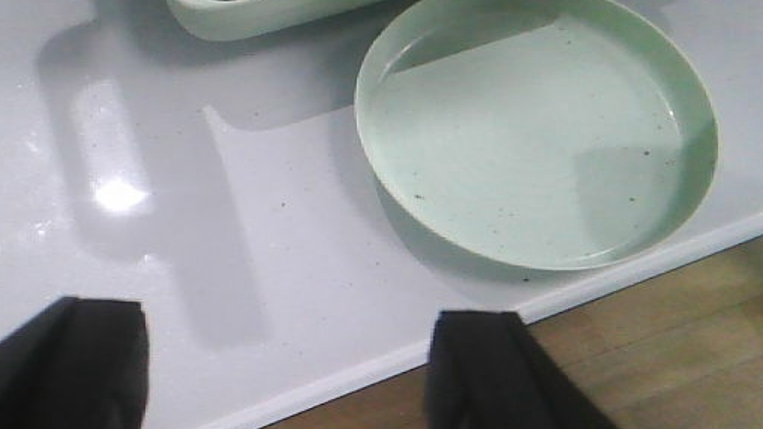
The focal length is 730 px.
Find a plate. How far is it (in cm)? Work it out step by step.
Position in the image: (534, 120)
Edges: (357, 124), (715, 124)
Apparent span = 715 - 357 = 358 px
True span: about 18.5 cm
Distance = focal length * true span / apparent span = 730 * 18.5 / 358 = 37.7 cm
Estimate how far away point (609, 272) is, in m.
0.356
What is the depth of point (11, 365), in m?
0.091
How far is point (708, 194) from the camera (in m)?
0.360
